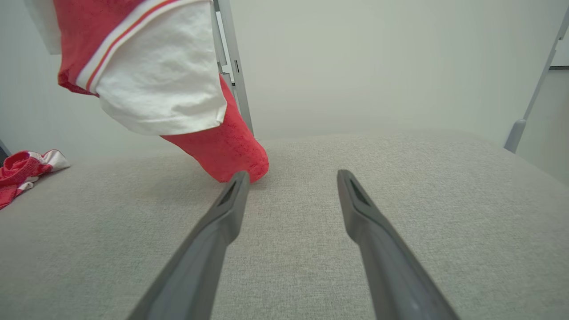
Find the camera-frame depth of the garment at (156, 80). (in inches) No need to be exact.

roughly 8 inches

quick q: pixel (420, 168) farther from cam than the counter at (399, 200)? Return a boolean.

true

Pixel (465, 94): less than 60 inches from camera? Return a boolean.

true

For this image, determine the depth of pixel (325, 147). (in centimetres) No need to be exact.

roughly 41 centimetres

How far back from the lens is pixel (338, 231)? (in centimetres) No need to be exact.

roughly 24 centimetres

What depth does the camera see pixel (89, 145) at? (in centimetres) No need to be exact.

roughly 84 centimetres

